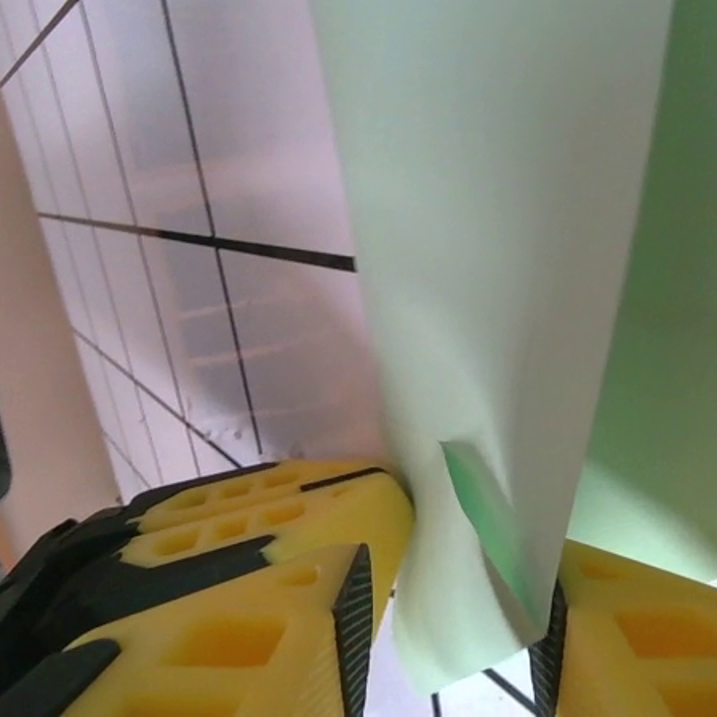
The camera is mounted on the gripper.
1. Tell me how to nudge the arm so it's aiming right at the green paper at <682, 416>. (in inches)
right by 1.3, up by 0.8
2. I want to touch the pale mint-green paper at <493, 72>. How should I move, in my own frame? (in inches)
right by 0.3, up by 2.6, forward by 1.6
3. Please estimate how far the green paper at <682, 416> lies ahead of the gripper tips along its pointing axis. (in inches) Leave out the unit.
0.4
